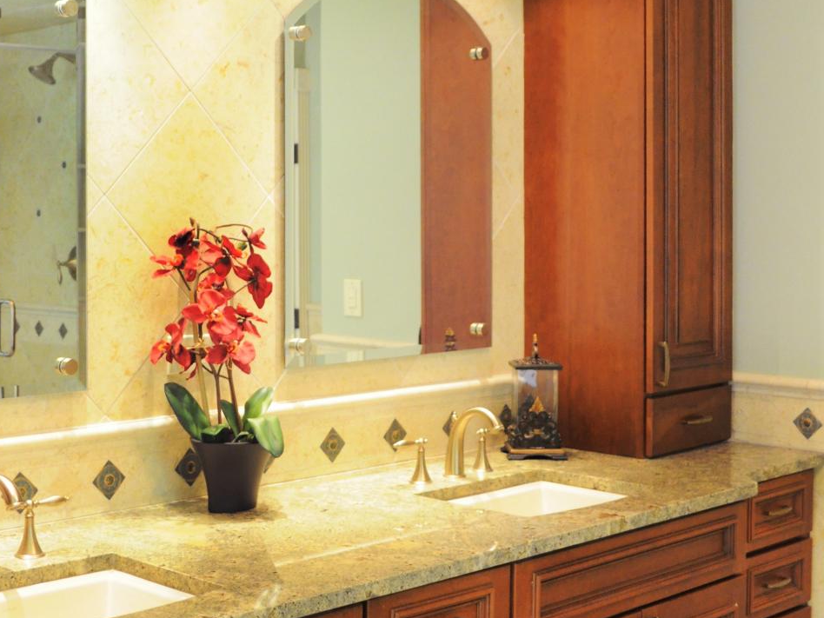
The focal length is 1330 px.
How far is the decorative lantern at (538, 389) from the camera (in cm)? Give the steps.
Edge pixels: (535, 334), (535, 458)
Physical span ≈ 30.2 cm
Span in the image = 458 − 334 = 124 px
Depth = focal length × physical span ÷ span in the image = 1330 × 30.2 ÷ 124 = 323.9 cm
